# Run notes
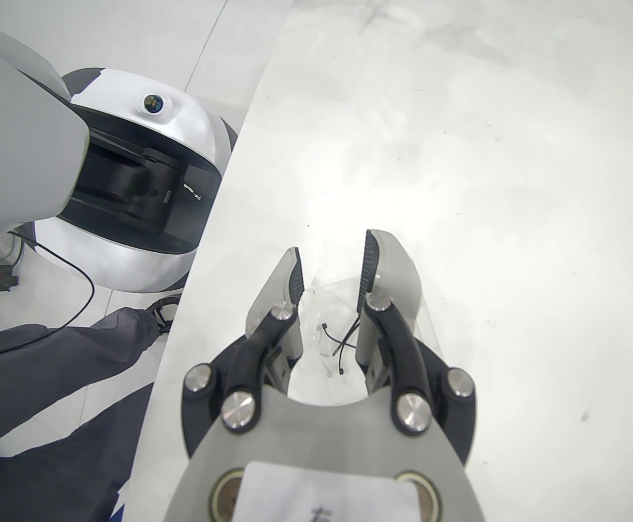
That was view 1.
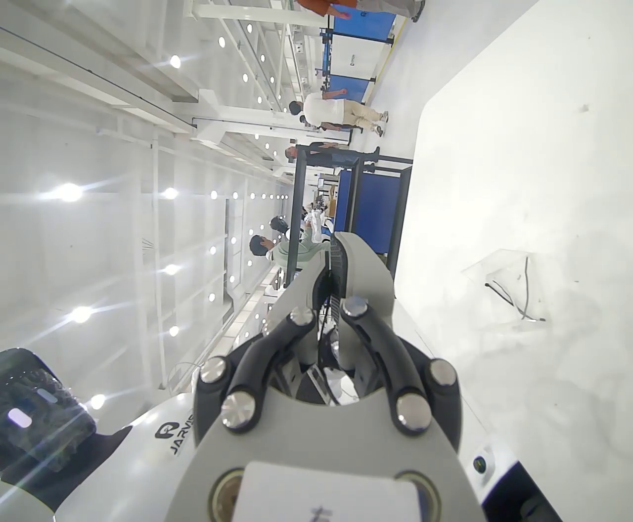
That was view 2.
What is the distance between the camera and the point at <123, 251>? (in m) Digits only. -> 3.674
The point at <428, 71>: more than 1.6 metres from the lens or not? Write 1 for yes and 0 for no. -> 1
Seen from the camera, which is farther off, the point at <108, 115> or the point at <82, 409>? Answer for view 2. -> point at <108, 115>
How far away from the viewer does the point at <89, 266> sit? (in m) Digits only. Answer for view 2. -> 3.179
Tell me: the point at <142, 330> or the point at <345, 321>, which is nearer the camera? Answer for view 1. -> point at <345, 321>
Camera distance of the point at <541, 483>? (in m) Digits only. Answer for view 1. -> 0.194
